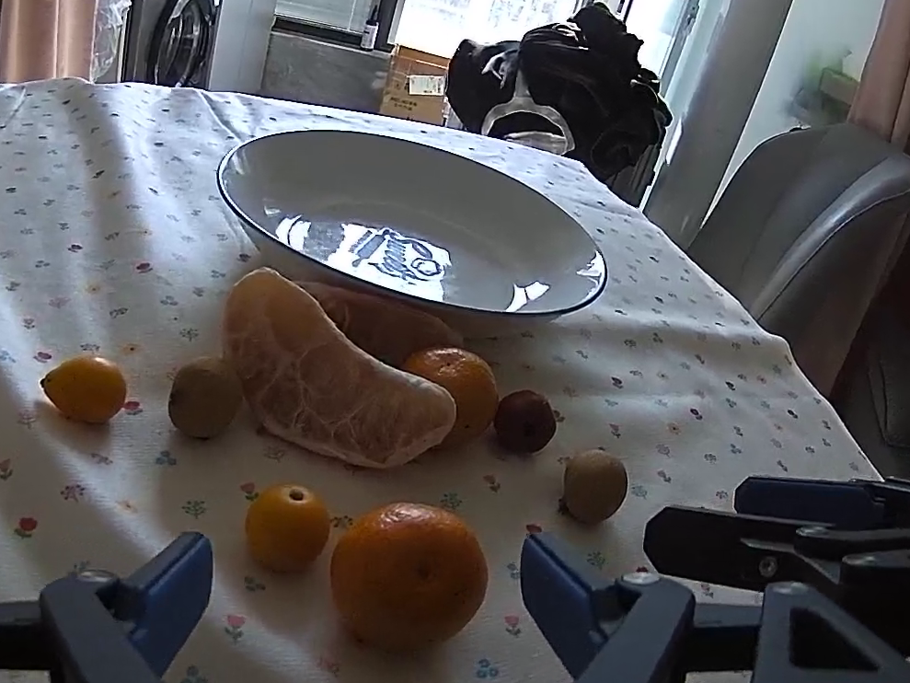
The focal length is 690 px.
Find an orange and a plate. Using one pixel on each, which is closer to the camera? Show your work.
Orange: at (410, 575), depth: about 17.7 cm
Plate: at (435, 226), depth: about 40.5 cm
Comparison: 17.7 < 40.5
Closer to the camera: orange
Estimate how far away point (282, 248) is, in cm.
27.7
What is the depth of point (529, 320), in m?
0.286
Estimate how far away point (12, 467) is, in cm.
20.4
